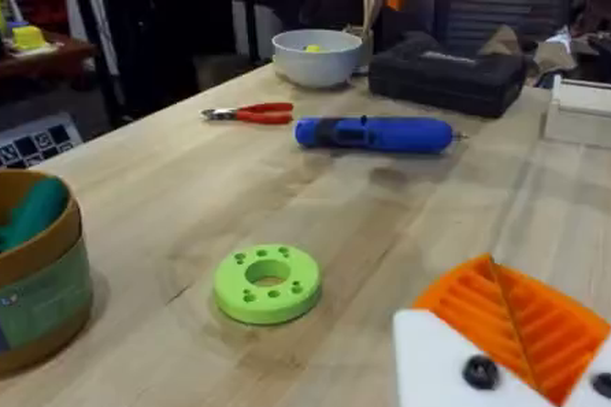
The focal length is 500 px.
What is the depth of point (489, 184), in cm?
60.8
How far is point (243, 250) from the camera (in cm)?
48.3
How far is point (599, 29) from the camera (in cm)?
178.7
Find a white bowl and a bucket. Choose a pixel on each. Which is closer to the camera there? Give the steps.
White bowl: at (317, 69), depth ≈ 81.6 cm
Bucket: at (13, 299), depth ≈ 31.9 cm
Comparison: 31.9 < 81.6
Closer: bucket
